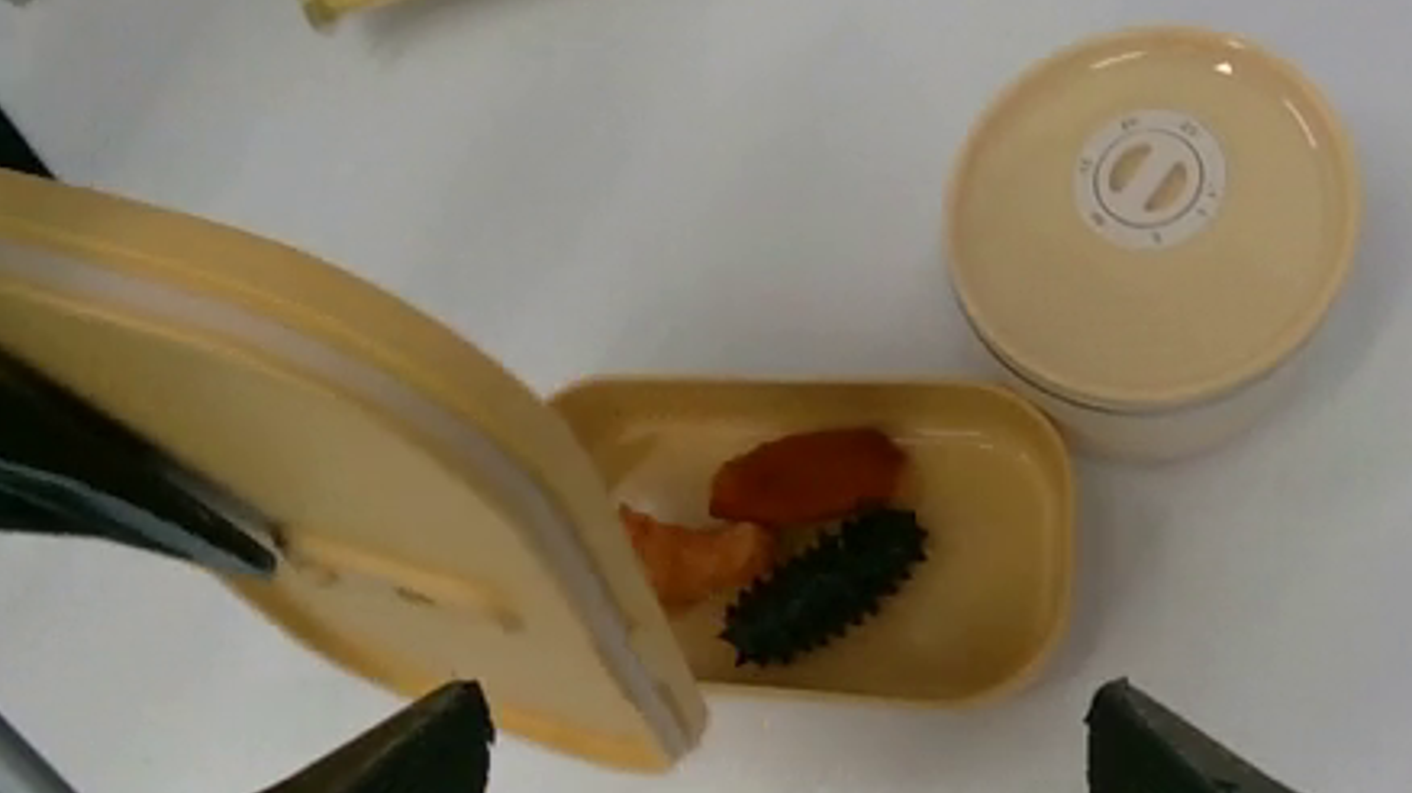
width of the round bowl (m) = 0.117
